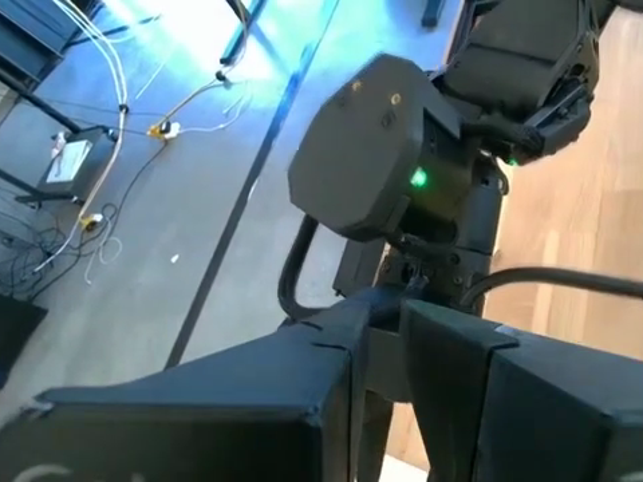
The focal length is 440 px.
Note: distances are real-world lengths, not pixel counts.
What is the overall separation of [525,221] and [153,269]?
1.981 m

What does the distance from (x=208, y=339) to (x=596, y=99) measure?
157.4 cm

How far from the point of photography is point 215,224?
208.7 cm

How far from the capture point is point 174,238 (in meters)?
2.185

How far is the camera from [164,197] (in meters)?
2.417

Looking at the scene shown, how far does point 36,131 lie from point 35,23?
3.605ft

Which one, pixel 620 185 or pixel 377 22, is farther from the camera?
pixel 377 22

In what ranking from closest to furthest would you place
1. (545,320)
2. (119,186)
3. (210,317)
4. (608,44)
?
1. (545,320)
2. (608,44)
3. (210,317)
4. (119,186)

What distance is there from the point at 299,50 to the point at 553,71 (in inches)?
97.16

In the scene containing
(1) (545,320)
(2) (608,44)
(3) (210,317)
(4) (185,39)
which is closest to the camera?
(1) (545,320)

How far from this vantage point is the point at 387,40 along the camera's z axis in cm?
210.0

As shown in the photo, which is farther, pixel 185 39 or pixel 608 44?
pixel 185 39

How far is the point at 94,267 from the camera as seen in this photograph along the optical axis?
242.0 centimetres

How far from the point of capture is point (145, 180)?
259.8cm

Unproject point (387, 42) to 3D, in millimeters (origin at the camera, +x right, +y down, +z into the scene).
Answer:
(323, -964, 2093)

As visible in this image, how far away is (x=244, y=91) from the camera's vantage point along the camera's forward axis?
253.3 centimetres

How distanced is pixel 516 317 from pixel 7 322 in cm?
268.5

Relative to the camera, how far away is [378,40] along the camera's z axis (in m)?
2.142

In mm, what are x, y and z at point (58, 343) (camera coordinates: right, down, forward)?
(-1329, 519, 2245)

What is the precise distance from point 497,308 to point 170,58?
3379 millimetres

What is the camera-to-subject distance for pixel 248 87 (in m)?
2.541

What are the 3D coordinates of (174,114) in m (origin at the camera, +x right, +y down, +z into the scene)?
(-0.929, -0.804, 2.811)

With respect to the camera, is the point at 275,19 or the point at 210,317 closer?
the point at 210,317
